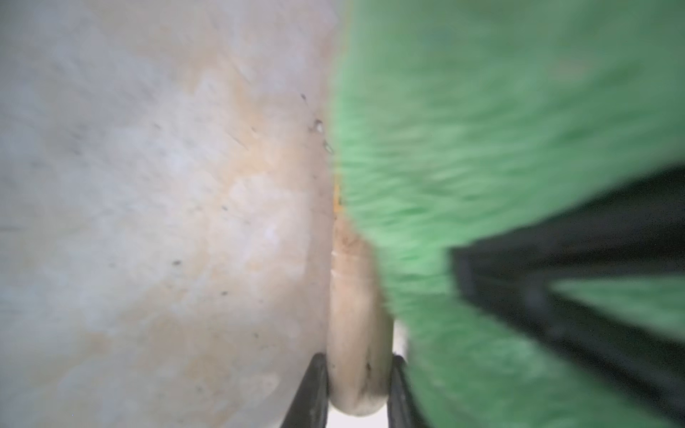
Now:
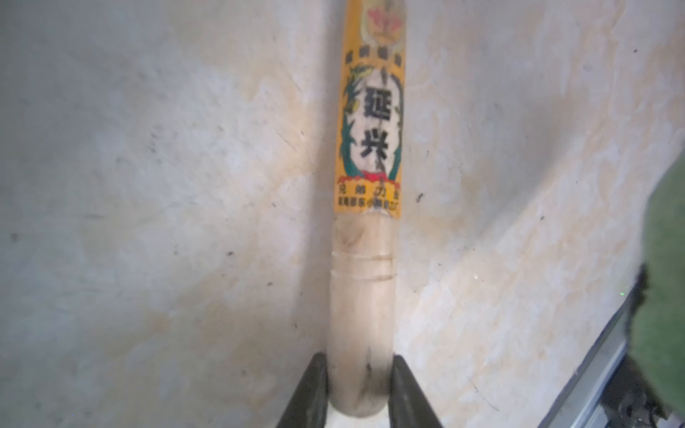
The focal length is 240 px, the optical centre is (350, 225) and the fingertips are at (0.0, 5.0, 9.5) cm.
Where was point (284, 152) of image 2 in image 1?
[233, 151]
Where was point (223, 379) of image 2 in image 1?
[176, 397]
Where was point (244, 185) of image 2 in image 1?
[189, 187]
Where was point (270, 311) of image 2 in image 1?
[226, 322]
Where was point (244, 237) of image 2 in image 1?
[191, 244]
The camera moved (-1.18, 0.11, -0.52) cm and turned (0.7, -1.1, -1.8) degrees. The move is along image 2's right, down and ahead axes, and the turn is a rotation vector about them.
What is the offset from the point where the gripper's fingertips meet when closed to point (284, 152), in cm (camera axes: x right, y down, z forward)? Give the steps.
In image 1: (233, 151)
Lens distortion: small
Corrected for the turn = (233, 151) rotated by (-0.7, 1.1, 1.8) degrees = (241, 151)
Disparity in x = 241 - 284 = -43 px
Pixels from centre = 241 - 350 = -109 px
Depth = (focal length × move right - pixels from centre × move ahead) / disparity = (240 × (-1.18) - (-109) × (-0.52)) / (-43) = (-283.2 - 56.68) / (-43) = -339.88 / (-43) = 7.9 cm
Right of the camera = (x - centre x) × depth / focal length = (284 - 350) × 7.9 / 240 = -2.2 cm
Down from the camera = (y - centre y) × depth / focal length = (152 - 225) × 7.9 / 240 = -2.4 cm
Offset = (right, down, depth) - fingertips = (-2.2, -2.4, 7.9) - (0.0, 5.0, 9.5) = (-2.2, -7.4, -1.6) cm
Between the fingers? no
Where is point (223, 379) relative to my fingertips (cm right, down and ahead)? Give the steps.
In image 1: (176, 397)
Lens distortion: small
Corrected for the turn = (176, 397) rotated by (-0.7, 1.1, 1.8) degrees = (176, 394)
Disparity in x = 176 - 223 = -47 px
Pixels from centre = 176 - 350 = -174 px
Depth = (focal length × move right - pixels from centre × move ahead) / disparity = (240 × (-1.18) - (-174) × (-0.52)) / (-47) = (-283.2 - 90.48) / (-47) = -373.68 / (-47) = 8.0 cm
Right of the camera ≈ -4.2 cm
Down from the camera ≈ 4.8 cm
Offset = (right, down, depth) - fingertips = (-4.2, 4.8, 8.0) - (0.0, 5.0, 9.5) = (-4.2, -0.2, -1.5) cm
Between the fingers? maybe
